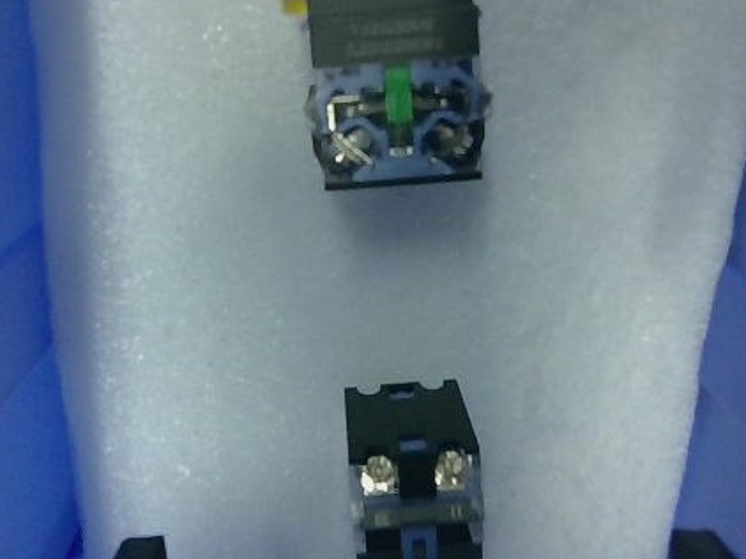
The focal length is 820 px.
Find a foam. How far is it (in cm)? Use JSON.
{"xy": [227, 292], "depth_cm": 20.1}
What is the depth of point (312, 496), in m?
0.220
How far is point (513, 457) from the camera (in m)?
0.217
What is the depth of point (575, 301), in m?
0.204
